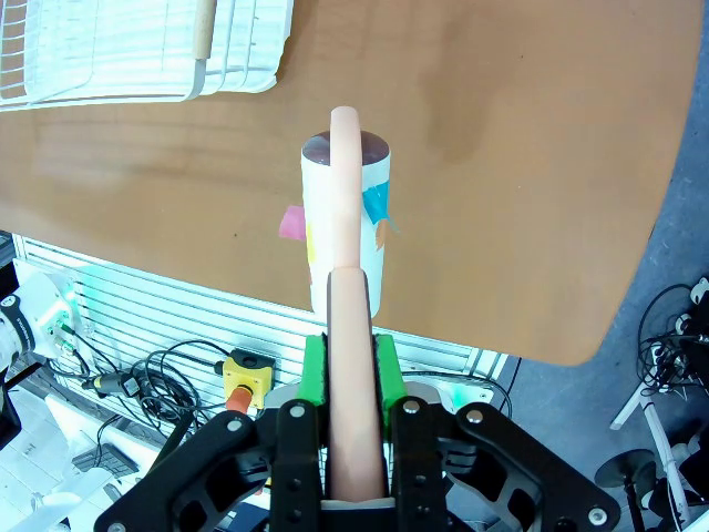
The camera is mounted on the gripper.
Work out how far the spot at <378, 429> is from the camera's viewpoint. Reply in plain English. The depth is 11.4 centimeters.
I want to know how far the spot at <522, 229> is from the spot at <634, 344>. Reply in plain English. It's about 114.8 centimeters.
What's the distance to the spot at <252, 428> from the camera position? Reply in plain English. Estimated at 10.3 centimeters.
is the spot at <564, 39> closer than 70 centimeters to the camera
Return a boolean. True
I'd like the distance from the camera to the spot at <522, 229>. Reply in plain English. Close to 38.6 centimeters.
